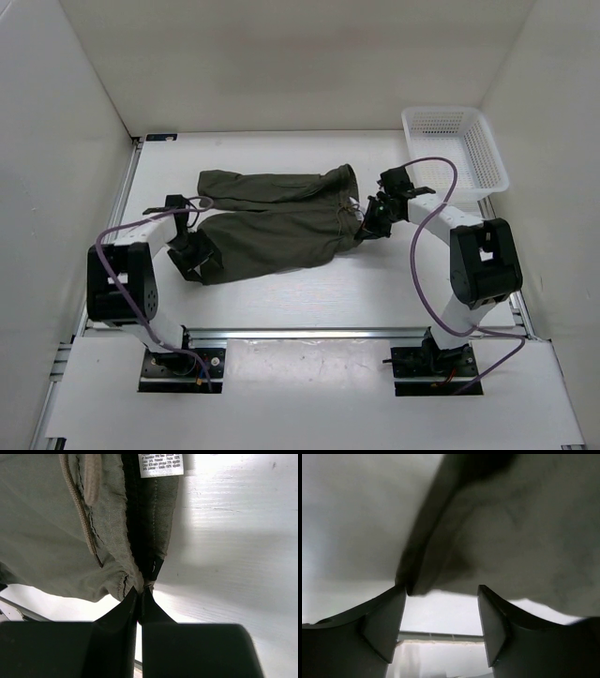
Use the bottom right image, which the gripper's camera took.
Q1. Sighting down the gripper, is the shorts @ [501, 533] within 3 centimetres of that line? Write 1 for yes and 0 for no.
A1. 0

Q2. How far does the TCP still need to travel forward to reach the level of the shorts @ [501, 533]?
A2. ~18 millimetres

